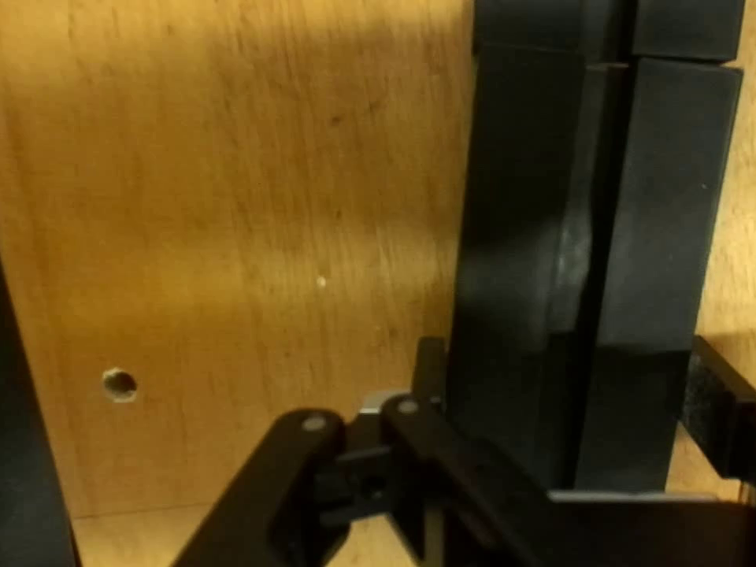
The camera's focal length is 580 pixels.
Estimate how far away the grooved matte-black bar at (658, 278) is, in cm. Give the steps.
Physical size ≈ 2.6 cm
Opposite edges: (607, 271), (702, 284)
Size in pixels = √((702 - 607)² + (284 - 271)²) = 96 px
Depth = focal length · physical size / size in pixels = 580 · 2.6 / 96 = 15.7 cm
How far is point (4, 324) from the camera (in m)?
0.251
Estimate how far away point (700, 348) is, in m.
0.154
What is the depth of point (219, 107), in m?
0.154
